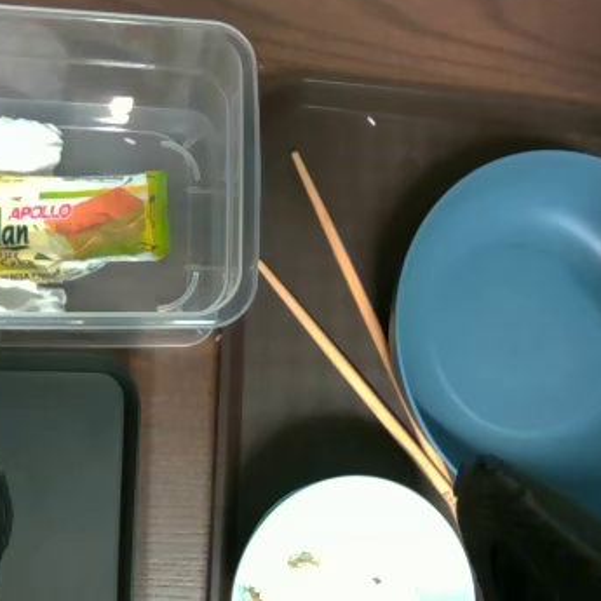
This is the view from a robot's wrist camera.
How far is it, along the gripper's heading, from the fingertips to the light blue bowl seen at (563, 281)?
Answer:
Roughly 249 mm.
What's the sideways correction so the jaws line up with the light blue bowl seen at (563, 281)?
Answer:
Roughly 210 mm right for the light blue bowl seen at (563, 281).
